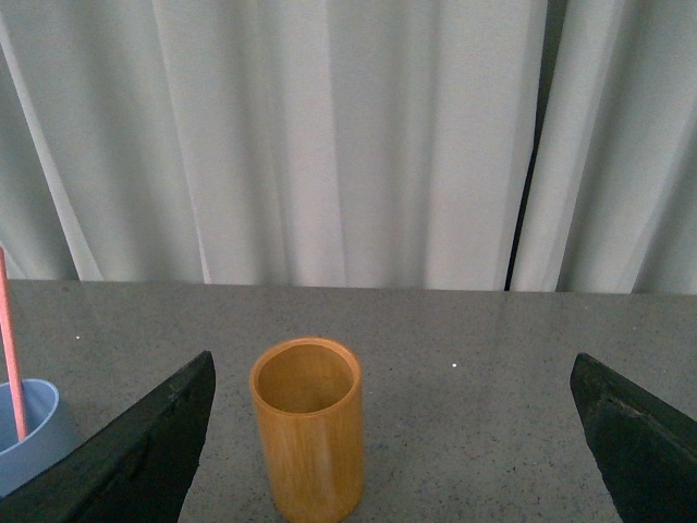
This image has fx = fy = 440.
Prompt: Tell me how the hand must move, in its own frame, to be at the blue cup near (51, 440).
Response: 23.0 cm left, 20.2 cm down, 13.5 cm forward

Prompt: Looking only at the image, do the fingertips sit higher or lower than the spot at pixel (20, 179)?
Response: lower

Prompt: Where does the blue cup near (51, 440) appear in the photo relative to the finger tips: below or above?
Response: below

